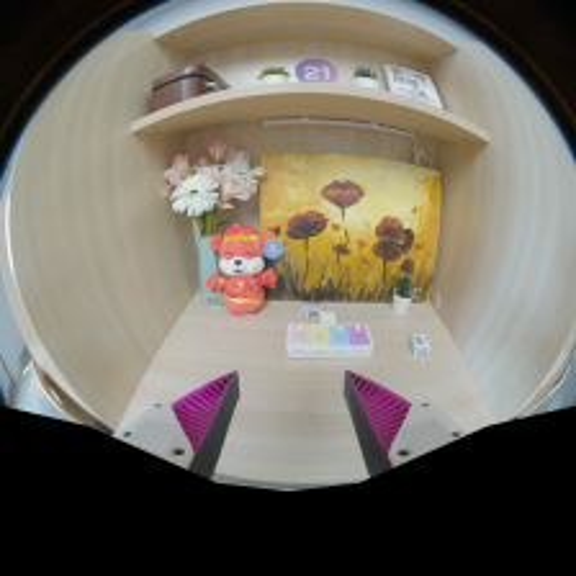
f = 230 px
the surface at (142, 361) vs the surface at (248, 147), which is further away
surface at (248, 147)
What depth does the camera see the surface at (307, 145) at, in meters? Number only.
0.501
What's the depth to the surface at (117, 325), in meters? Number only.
0.334
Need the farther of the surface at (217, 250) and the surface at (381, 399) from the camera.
surface at (217, 250)
